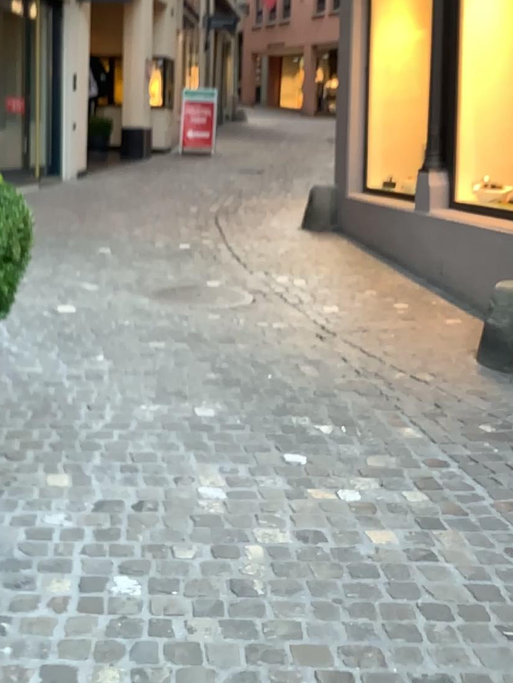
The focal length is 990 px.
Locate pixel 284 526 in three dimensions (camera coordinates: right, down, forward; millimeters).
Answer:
(83, 557, 3100)

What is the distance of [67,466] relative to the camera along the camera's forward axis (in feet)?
11.3

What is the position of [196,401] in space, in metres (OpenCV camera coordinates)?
(-0.25, 0.25, 4.21)

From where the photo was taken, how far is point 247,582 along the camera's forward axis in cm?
274

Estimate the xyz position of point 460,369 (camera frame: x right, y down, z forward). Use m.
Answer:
(0.99, 0.13, 4.91)

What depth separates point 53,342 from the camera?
4867 mm

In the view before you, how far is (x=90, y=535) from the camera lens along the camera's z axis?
9.64 feet

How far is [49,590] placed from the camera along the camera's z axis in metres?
2.61

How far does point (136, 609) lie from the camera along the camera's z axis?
2.56m

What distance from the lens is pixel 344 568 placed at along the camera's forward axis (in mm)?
2868

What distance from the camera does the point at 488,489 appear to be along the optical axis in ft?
11.6

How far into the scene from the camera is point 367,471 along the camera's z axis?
3609 mm
